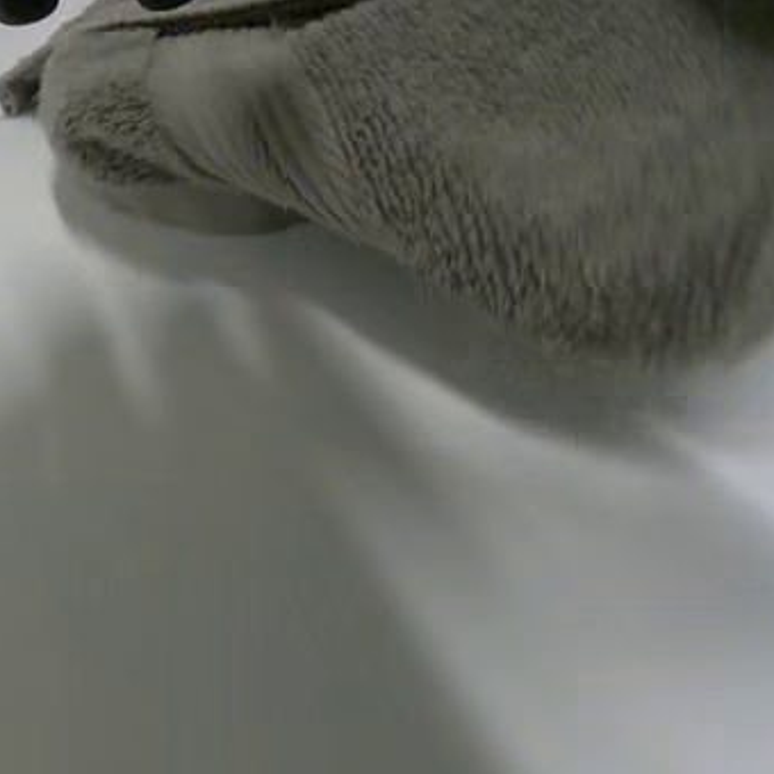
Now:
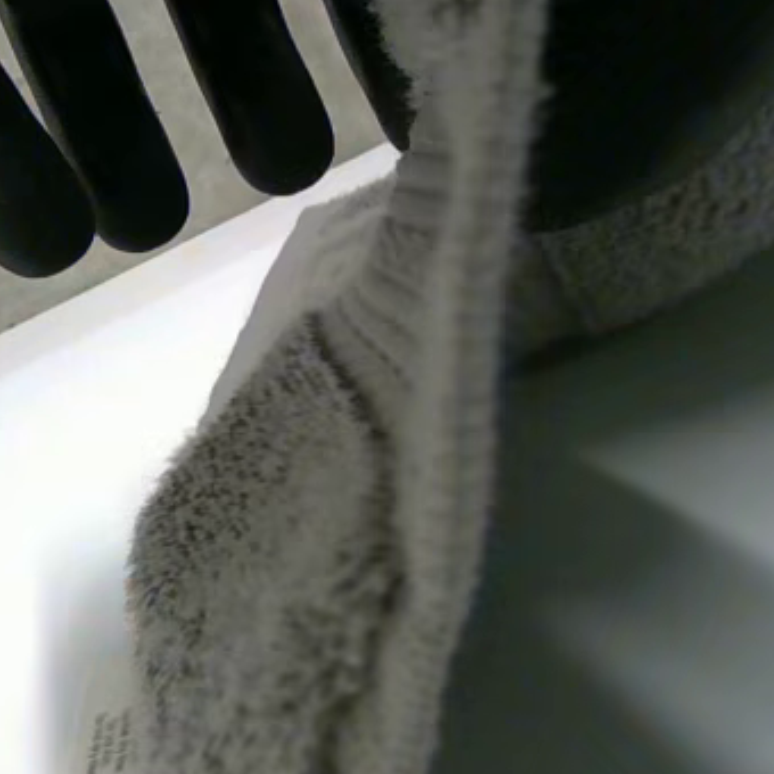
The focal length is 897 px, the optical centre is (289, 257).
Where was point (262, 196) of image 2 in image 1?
out of view
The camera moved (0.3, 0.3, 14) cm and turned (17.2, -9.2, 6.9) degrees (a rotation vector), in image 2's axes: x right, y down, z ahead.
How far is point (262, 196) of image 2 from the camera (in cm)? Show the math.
In image 1: out of view, so can't triangulate
Depth by eye ≈ 63.0 cm
